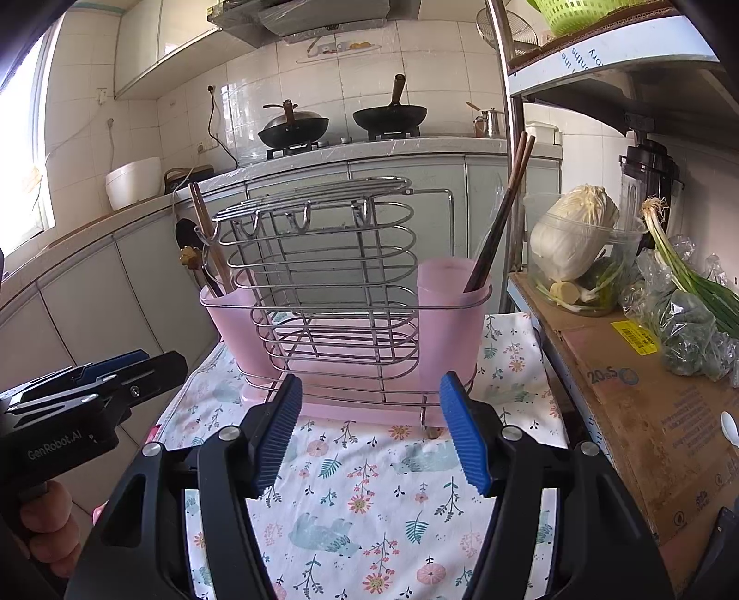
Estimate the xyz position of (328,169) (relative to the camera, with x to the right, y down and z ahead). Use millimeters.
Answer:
(-145, -455, 877)

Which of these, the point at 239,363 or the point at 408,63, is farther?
the point at 408,63

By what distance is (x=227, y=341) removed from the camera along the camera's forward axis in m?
0.277

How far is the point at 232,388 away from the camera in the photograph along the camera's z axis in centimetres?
34.8

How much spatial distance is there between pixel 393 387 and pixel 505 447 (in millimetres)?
201

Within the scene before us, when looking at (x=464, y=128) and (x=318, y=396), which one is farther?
(x=464, y=128)

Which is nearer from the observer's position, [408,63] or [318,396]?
[318,396]

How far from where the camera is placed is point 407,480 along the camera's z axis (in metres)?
0.227

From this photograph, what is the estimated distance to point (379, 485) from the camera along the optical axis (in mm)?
227

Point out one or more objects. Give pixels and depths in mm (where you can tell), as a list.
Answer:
- cardboard box (647,406)
- cabbage (578,240): 325 mm

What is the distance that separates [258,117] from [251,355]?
60.03 inches

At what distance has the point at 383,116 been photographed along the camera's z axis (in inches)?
36.24

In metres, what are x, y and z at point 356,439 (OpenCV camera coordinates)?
(-0.016, 0.142, 0.277)

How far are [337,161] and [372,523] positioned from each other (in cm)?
94.1

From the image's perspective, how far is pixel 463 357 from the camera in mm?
224

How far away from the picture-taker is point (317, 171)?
88.4 centimetres

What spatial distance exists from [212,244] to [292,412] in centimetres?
23.3

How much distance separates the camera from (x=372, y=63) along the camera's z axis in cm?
106.7
